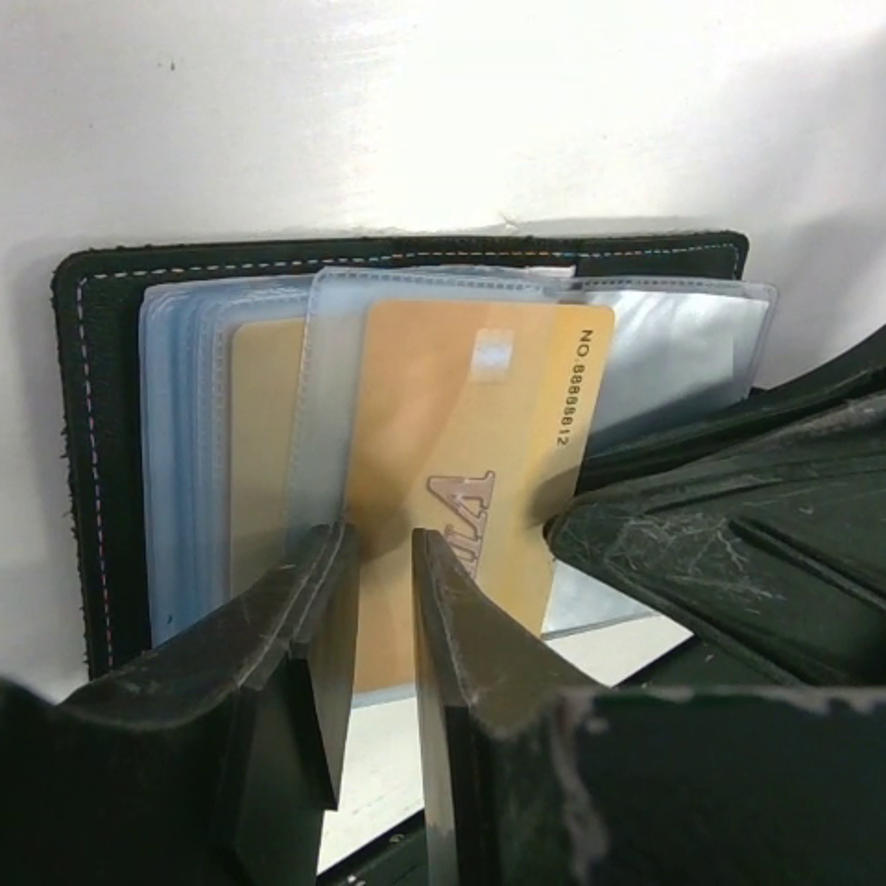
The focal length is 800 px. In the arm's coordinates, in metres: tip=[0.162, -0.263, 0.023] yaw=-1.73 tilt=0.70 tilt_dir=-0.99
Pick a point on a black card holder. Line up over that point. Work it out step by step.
Black card holder: pixel (102, 281)
Spot straight below the gripper: (364, 527)
Gap right in the picture ≈ -0.038 m
Gap up in the picture ≈ 0.051 m
Picture right, in the arm's axes = (cos(yaw), sin(yaw)) = (cos(-1.73), sin(-1.73)) = (-0.159, -0.987)
Picture up, in the arm's axes = (-sin(yaw), cos(yaw)) = (0.987, -0.159)
Move = gap right × picture right + gap up × picture up = -0.038 × (-0.159, -0.987) + 0.051 × (0.987, -0.159) = (0.056, 0.029) m
Goal = tip + move = (0.162, -0.263) + (0.056, 0.029) = (0.218, -0.234) m
Length of the move = √(0.056² + 0.029²) = 0.063 m
Lined up to begin with (within 0.02 m)? 0.063 ≥ 0.02, so no
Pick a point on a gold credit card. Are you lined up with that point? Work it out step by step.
Gold credit card: pixel (482, 370)
Spot straight below the gripper: (364, 527)
Gap right in the picture ≈ 0.025 m
Gap up in the picture ≈ 0.028 m
Picture right, in the arm's axes = (cos(yaw), sin(yaw)) = (cos(-1.73), sin(-1.73)) = (-0.159, -0.987)
Picture up, in the arm's axes = (-sin(yaw), cos(yaw)) = (0.987, -0.159)
Move = gap right × picture right + gap up × picture up = 0.025 × (-0.159, -0.987) + 0.028 × (0.987, -0.159) = (0.024, -0.029) m
Goal = tip + move = (0.162, -0.263) + (0.024, -0.029) = (0.186, -0.292) m
Length of the move = √(0.024² + (-0.029)²) = 0.038 m
Lined up (within 0.02 m)? 0.038 ≥ 0.02, so no
